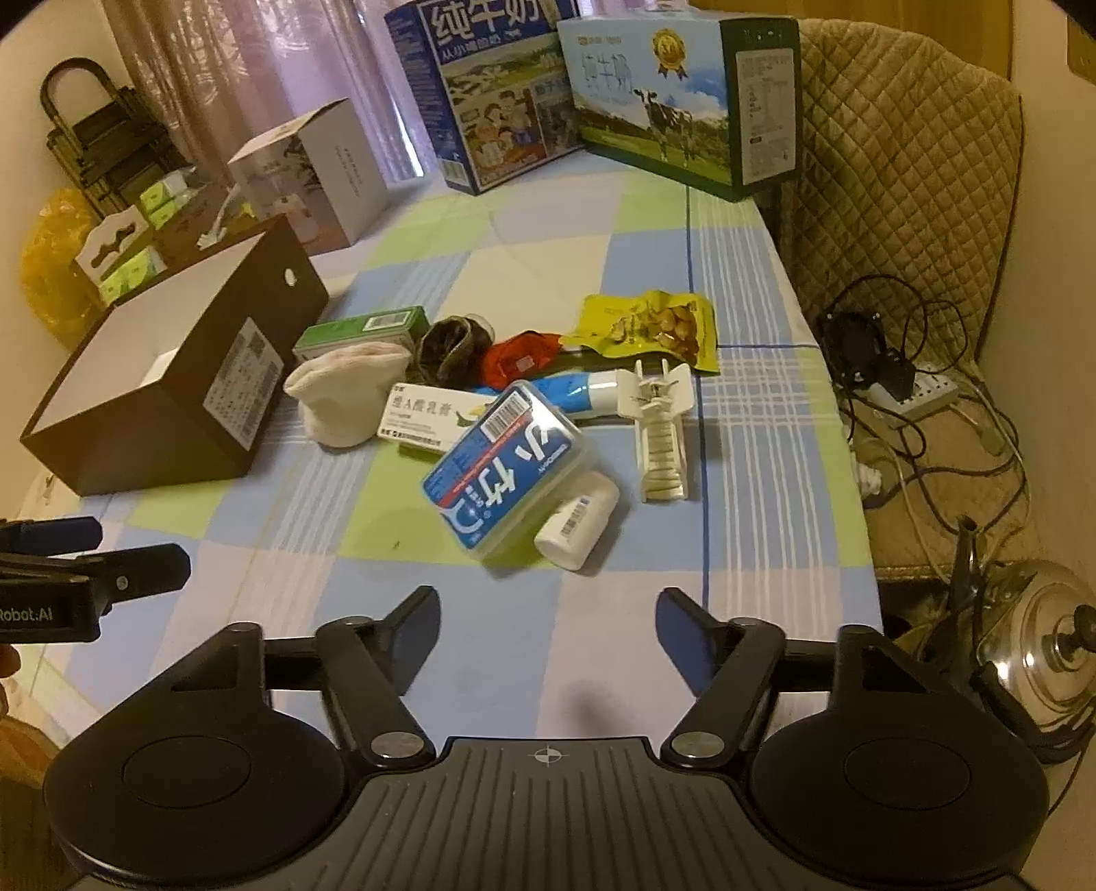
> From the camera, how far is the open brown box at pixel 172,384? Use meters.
0.287
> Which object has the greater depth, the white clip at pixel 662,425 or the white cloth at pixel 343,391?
white cloth
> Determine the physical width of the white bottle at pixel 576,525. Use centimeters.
2.5
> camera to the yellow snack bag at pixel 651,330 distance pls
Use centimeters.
33.5
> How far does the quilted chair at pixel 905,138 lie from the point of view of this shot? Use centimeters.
43.7
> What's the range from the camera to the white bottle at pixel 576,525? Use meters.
0.246
